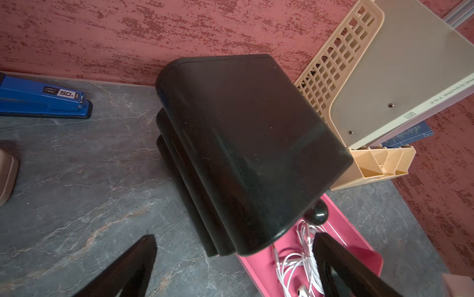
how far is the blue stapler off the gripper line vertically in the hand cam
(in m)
up: 0.029 meters
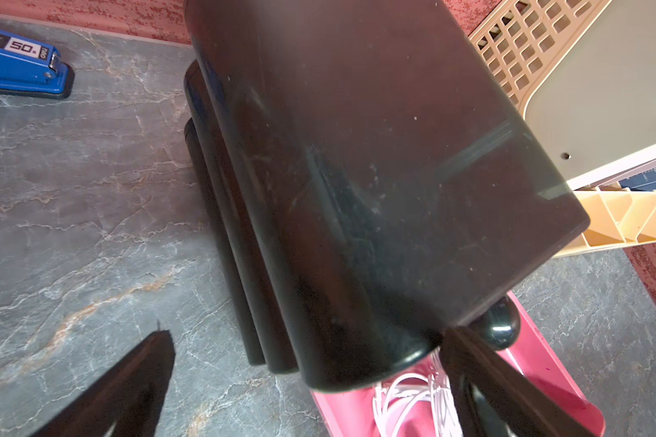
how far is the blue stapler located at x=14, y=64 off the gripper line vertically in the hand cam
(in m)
up: 0.063 meters
